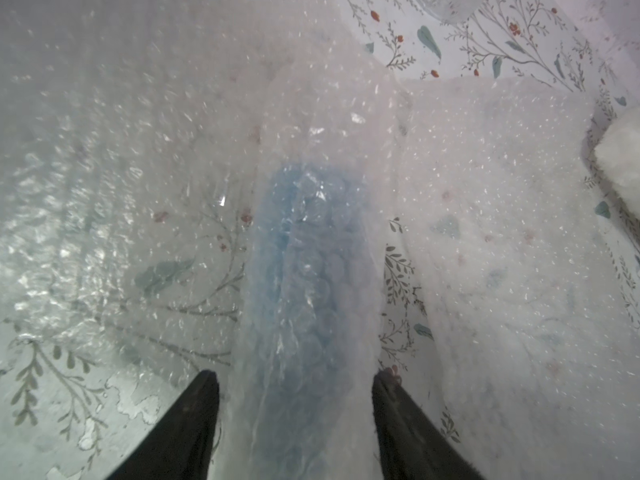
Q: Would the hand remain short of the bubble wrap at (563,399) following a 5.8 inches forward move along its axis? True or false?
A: False.
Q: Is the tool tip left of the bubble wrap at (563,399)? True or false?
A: True.
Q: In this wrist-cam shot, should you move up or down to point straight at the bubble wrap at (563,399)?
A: Down.
